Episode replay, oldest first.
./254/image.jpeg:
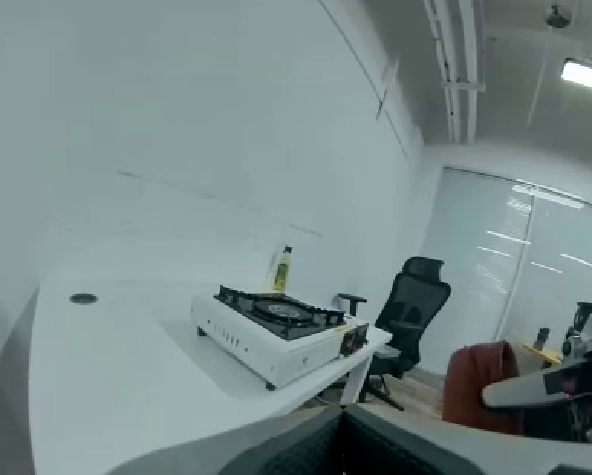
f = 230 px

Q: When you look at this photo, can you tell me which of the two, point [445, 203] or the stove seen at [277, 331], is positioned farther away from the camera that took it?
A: point [445, 203]
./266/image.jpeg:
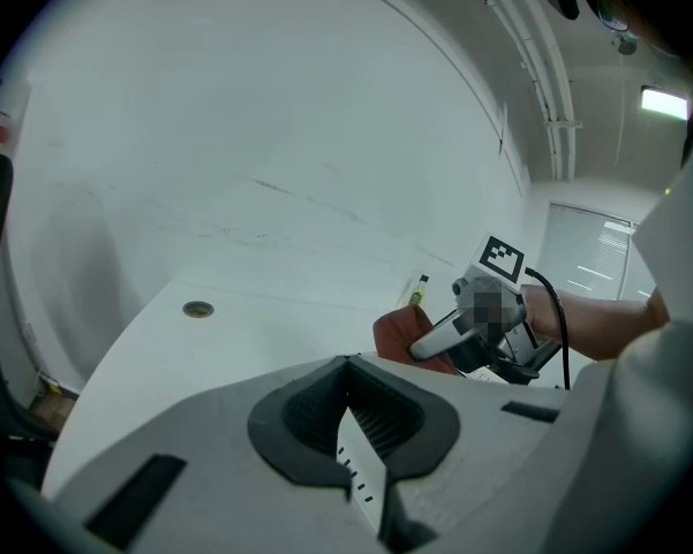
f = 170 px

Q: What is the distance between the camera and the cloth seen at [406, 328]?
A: approx. 0.7 ft
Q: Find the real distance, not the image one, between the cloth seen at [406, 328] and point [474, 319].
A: approx. 0.3 ft
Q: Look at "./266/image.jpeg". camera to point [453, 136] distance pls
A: approx. 2.1 ft
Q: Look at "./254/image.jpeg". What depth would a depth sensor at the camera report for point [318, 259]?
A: approx. 4.5 ft
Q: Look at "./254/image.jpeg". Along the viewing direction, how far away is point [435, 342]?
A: approx. 7.0 ft
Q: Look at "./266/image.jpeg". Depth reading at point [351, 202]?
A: approx. 1.7 ft
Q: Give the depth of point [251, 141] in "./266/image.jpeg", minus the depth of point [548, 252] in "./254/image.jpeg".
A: -4.2 ft
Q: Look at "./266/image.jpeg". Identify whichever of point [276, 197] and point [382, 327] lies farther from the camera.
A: point [276, 197]
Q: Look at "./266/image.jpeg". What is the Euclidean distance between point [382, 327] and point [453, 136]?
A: approx. 3.2 ft
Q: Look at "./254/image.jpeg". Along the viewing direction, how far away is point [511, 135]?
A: approx. 6.7 ft
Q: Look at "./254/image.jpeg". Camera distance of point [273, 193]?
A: approx. 3.4 ft
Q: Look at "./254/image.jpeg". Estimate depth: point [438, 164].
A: approx. 8.5 ft
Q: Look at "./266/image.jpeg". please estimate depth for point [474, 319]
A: approx. 0.6 ft
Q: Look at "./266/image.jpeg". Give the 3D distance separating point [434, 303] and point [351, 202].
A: approx. 2.5 ft
